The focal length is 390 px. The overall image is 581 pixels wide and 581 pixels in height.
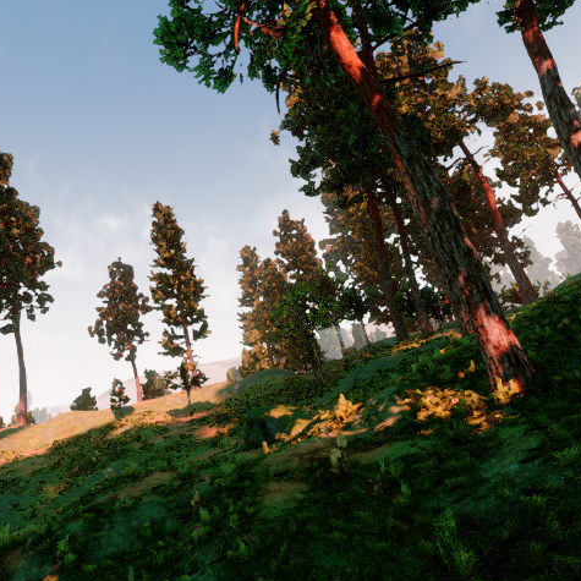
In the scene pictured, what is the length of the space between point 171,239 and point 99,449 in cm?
2955

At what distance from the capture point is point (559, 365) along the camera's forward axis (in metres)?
7.98

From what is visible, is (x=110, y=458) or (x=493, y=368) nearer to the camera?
(x=493, y=368)

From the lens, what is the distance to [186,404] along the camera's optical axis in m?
40.5

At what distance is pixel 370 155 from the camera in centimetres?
2752

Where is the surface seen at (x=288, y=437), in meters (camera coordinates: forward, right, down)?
(13.63, -0.15, 5.03)

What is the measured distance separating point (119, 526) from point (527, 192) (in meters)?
60.1

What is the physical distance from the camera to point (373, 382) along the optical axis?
59.5 ft

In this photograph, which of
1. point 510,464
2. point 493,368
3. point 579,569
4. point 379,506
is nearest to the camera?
point 579,569

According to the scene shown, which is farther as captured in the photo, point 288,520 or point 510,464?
point 288,520

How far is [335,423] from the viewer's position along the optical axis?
1102 cm

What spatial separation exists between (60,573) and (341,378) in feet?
60.5

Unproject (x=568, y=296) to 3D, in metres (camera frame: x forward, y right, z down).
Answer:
(12.33, 8.06, 0.16)

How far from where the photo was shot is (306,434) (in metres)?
10.6

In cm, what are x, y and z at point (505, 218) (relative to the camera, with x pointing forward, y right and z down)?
(6094, 3143, -1078)

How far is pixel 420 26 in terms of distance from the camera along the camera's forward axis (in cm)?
2669

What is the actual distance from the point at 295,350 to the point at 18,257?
34.7 m

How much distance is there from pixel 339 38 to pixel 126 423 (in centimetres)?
3257

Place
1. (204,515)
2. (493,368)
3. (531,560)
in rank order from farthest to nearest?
(493,368), (204,515), (531,560)

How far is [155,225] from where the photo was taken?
48.4 m

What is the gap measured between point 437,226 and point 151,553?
8738mm

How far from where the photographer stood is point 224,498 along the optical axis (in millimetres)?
8081
